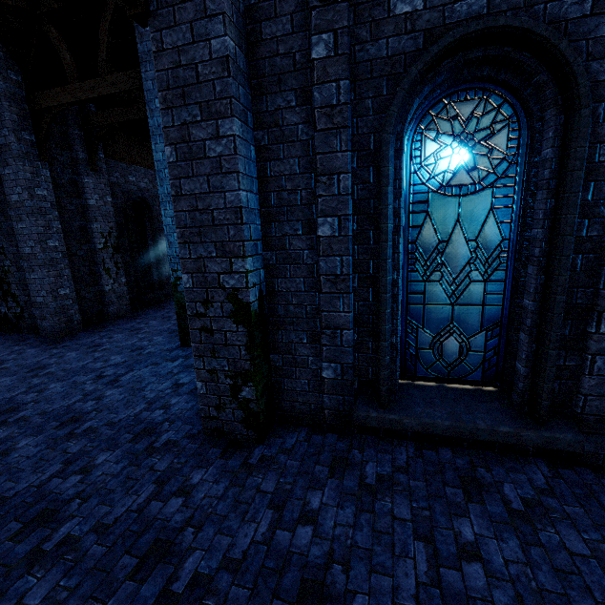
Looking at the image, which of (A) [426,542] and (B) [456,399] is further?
(B) [456,399]

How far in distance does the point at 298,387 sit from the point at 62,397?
15.8 feet

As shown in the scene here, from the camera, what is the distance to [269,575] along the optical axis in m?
2.64

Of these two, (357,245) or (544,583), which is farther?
(357,245)

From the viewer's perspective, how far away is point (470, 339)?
4.08m

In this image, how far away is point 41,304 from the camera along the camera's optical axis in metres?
9.42

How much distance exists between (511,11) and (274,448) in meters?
5.53

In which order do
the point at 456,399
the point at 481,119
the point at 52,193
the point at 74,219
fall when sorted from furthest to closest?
the point at 74,219
the point at 52,193
the point at 456,399
the point at 481,119

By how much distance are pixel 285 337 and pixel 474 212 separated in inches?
115

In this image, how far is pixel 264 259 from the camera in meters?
4.20

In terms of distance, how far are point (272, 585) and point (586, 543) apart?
286 cm

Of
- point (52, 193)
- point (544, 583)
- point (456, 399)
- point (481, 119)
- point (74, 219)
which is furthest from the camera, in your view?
point (74, 219)

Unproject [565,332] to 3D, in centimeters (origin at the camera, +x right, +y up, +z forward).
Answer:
(296, -34, 343)

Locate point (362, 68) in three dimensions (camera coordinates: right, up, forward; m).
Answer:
(0.66, 2.59, 3.38)

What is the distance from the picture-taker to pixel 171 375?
669cm

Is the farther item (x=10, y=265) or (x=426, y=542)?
(x=10, y=265)

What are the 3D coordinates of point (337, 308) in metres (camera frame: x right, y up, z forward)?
(0.46, -0.08, 4.01)

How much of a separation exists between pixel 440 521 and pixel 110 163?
46.5 feet

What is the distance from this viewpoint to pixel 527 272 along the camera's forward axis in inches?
138

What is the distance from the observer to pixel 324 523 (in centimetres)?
309

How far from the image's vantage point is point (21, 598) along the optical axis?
8.40ft

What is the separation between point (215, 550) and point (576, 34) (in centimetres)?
591

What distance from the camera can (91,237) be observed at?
35.1 feet
